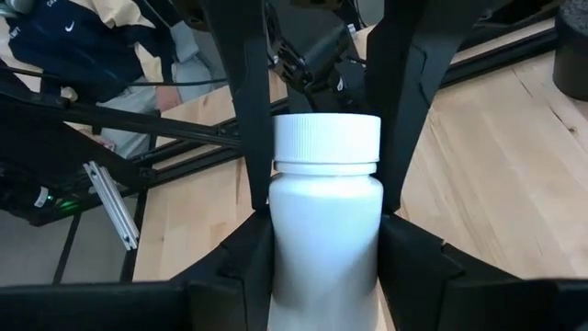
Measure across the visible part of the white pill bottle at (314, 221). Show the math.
Actual size ≈ 3.2 cm
Endpoints: (272, 221), (380, 223)
Size in the image = √((380 - 272)² + (223 - 221)²) = 108 px
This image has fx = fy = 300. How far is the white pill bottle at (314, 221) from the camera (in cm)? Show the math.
Distance = focal length · actual size / size in the image = 300 · 3.2 / 108 = 8.9 cm
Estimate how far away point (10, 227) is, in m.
0.657
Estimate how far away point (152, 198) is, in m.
0.526
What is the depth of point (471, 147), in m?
0.356
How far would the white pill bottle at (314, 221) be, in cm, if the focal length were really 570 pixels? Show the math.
Distance = focal length · actual size / size in the image = 570 · 3.2 / 108 = 16.9 cm
